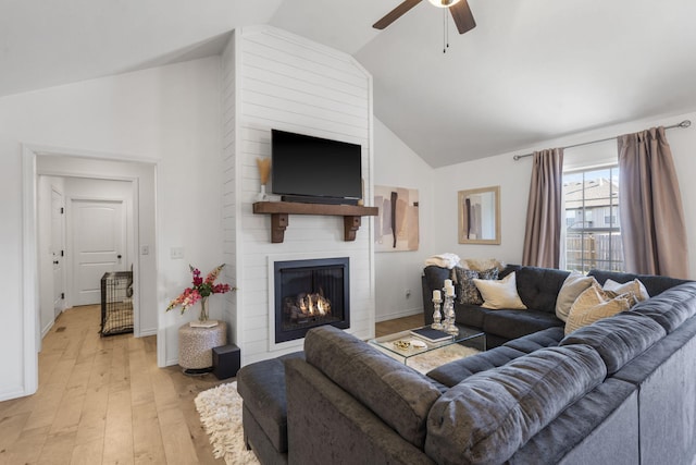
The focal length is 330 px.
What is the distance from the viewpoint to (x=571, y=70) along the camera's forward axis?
3.03 meters

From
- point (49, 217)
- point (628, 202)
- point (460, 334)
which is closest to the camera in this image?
point (460, 334)

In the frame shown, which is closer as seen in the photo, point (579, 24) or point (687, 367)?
point (687, 367)

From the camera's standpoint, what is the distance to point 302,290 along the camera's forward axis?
3500 millimetres

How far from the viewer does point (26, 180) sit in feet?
8.63

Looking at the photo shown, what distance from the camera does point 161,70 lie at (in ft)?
10.6

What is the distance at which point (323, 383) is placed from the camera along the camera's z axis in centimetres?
120

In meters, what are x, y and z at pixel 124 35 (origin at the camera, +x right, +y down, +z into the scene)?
(-1.60, -1.41, 2.40)

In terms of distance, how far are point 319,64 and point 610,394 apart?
362 cm

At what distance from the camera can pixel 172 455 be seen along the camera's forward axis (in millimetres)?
1934

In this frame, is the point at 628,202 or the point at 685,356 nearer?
the point at 685,356

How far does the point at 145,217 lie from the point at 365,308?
2874 millimetres

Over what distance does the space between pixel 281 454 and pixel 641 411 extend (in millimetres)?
1408

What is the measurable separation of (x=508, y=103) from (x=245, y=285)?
133 inches

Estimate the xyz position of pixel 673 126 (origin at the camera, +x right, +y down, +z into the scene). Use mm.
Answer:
(3014, -976, 3098)

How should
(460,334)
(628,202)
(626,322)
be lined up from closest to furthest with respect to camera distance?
(626,322) < (460,334) < (628,202)

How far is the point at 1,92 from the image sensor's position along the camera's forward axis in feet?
8.12

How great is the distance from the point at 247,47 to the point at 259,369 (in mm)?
2825

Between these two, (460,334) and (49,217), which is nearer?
(460,334)

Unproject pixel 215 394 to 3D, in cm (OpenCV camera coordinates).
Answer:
(-102, 125, 259)

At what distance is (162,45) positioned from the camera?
2.78 m

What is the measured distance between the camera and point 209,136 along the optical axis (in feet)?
11.3

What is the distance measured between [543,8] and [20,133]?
4225 mm
